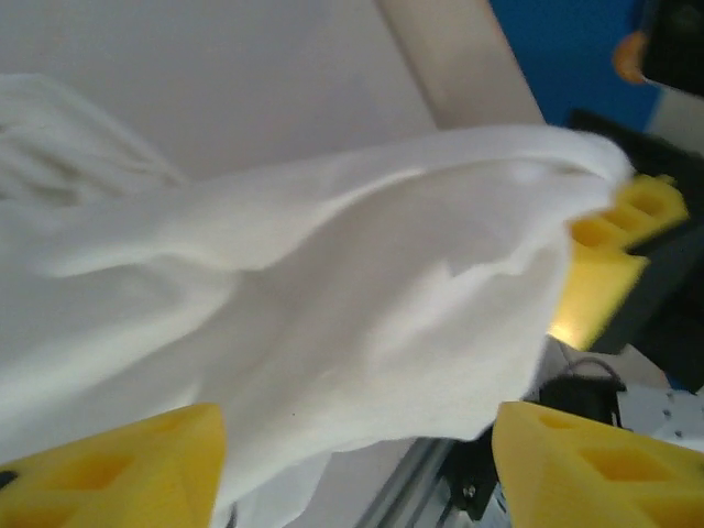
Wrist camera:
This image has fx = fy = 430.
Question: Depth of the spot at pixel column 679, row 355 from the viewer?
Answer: 0.148 meters

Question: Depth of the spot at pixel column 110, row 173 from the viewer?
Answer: 0.247 meters

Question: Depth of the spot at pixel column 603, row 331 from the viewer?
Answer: 0.127 meters

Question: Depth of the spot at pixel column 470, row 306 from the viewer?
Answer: 0.116 meters

